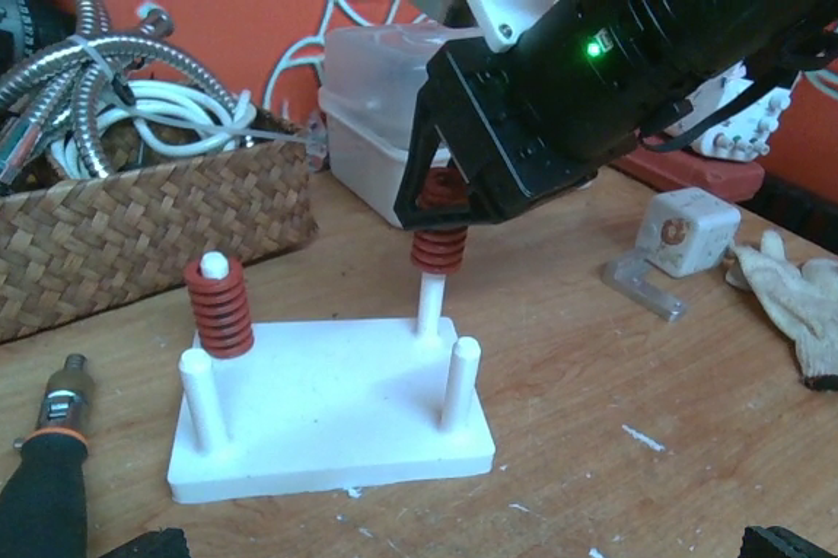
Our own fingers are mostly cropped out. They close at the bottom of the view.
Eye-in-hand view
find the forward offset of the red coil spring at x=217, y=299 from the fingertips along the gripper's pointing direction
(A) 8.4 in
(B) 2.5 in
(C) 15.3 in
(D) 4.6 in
(A)
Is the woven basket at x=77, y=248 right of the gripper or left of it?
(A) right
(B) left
(B)
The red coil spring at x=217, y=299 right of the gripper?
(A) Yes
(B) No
(B)
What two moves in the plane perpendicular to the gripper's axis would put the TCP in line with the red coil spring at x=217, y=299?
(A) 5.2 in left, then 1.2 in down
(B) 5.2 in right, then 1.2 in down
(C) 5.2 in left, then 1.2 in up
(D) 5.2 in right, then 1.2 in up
(A)
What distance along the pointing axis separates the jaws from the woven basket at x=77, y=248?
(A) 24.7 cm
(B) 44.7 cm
(A)
